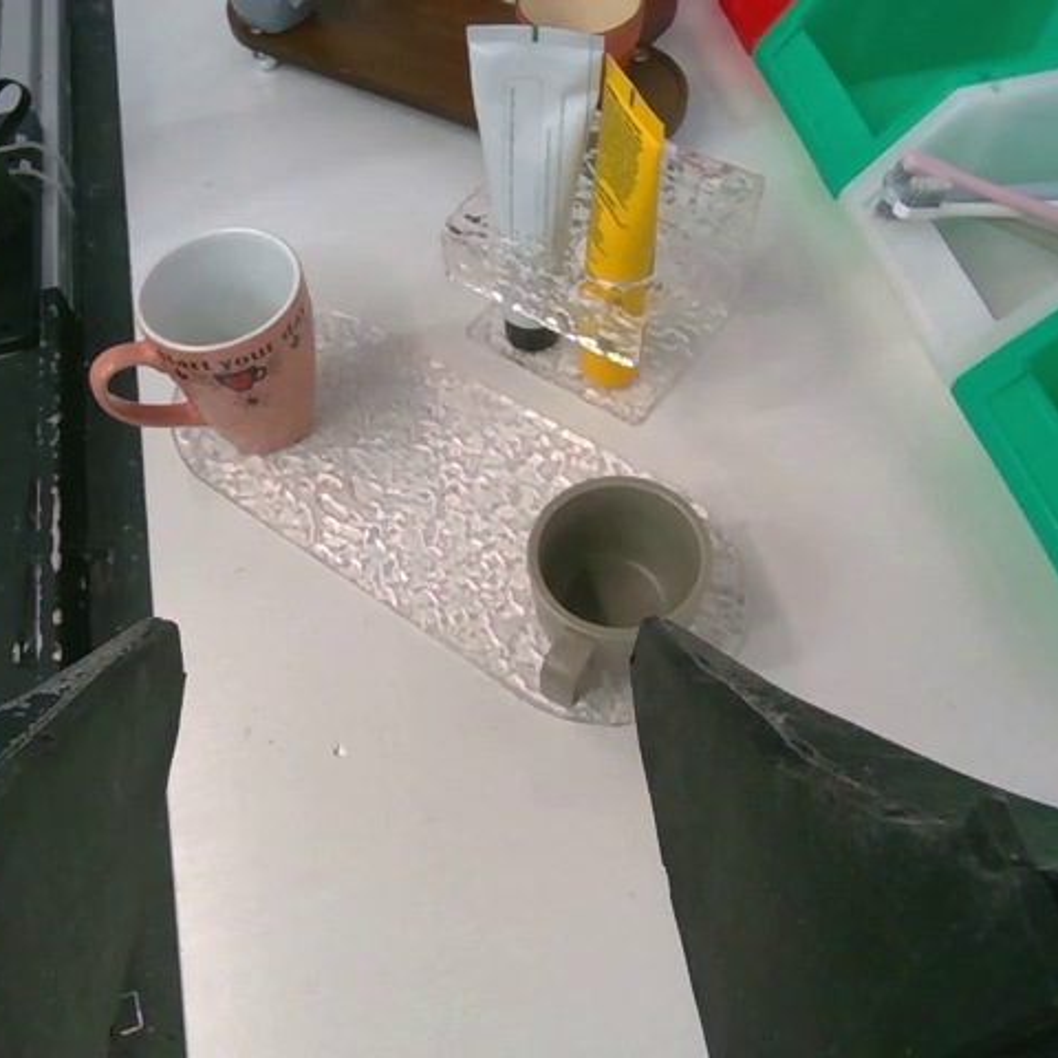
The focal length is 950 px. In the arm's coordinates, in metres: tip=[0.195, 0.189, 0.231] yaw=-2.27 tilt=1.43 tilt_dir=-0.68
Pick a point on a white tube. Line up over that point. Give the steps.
White tube: at (536, 67)
Where the gripper would land: (487, 897)
Gap right in the image: about 0.036 m
Gap up in the image: about 0.258 m
Image right, in the arm's axes = (cos(yaw), sin(yaw)) = (cos(-2.27), sin(-2.27)) = (-0.644, -0.765)
Image up, in the arm's axes = (-sin(yaw), cos(yaw)) = (0.765, -0.644)
Move = gap right * image right + gap up * image up = 0.036 * (-0.644, -0.765) + 0.258 * (0.765, -0.644) = (0.174, -0.194) m
Target = tip + move = (0.195, 0.189) + (0.174, -0.194) = (0.369, -0.005) m
Length of the move = sqrt(0.174^2 + (-0.194)^2) = 0.261 m
Lined up before the move (within 0.02 m)? 0.261 >= 0.02, so no
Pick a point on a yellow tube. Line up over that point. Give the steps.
Yellow tube: at (620, 247)
Where the gripper would land: (487, 897)
Gap right in the image: about 0.066 m
Gap up in the image: about 0.224 m
Image right, in the arm's axes = (cos(yaw), sin(yaw)) = (cos(-2.27), sin(-2.27)) = (-0.644, -0.765)
Image up, in the arm's axes = (-sin(yaw), cos(yaw)) = (0.765, -0.644)
Move = gap right * image right + gap up * image up = 0.066 * (-0.644, -0.765) + 0.224 * (0.765, -0.644) = (0.129, -0.195) m
Target = tip + move = (0.195, 0.189) + (0.129, -0.195) = (0.324, -0.006) m
Length of the move = sqrt(0.129^2 + (-0.195)^2) = 0.234 m
Lined up before the move (within 0.02 m)? 0.234 >= 0.02, so no
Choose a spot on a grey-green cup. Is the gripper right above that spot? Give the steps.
Grey-green cup: at (620, 545)
Where the gripper would land: (487, 897)
Gap right in the image: about 0.059 m
Gap up in the image: about 0.127 m
Image right, in the arm's axes = (cos(yaw), sin(yaw)) = (cos(-2.27), sin(-2.27)) = (-0.644, -0.765)
Image up, in the arm's axes = (-sin(yaw), cos(yaw)) = (0.765, -0.644)
Move = gap right * image right + gap up * image up = 0.059 * (-0.644, -0.765) + 0.127 * (0.765, -0.644) = (0.059, -0.127) m
Target = tip + move = (0.195, 0.189) + (0.059, -0.127) = (0.254, 0.062) m
Length of the move = sqrt(0.059^2 + (-0.127)^2) = 0.140 m
Lined up (within 0.02 m)? 0.140 >= 0.02, so no
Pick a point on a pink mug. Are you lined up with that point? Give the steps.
Pink mug: at (225, 307)
Where the gripper would land: (487, 897)
Gap right in the image: about -0.101 m
Gap up in the image: about 0.232 m
Image right, in the arm's axes = (cos(yaw), sin(yaw)) = (cos(-2.27), sin(-2.27)) = (-0.644, -0.765)
Image up, in the arm's axes = (-sin(yaw), cos(yaw)) = (0.765, -0.644)
Move = gap right * image right + gap up * image up = -0.101 * (-0.644, -0.765) + 0.232 * (0.765, -0.644) = (0.243, -0.072) m
Target = tip + move = (0.195, 0.189) + (0.243, -0.072) = (0.438, 0.117) m
Length of the move = sqrt(0.243^2 + (-0.072)^2) = 0.253 m
Lined up (within 0.02 m)? 0.253 >= 0.02, so no
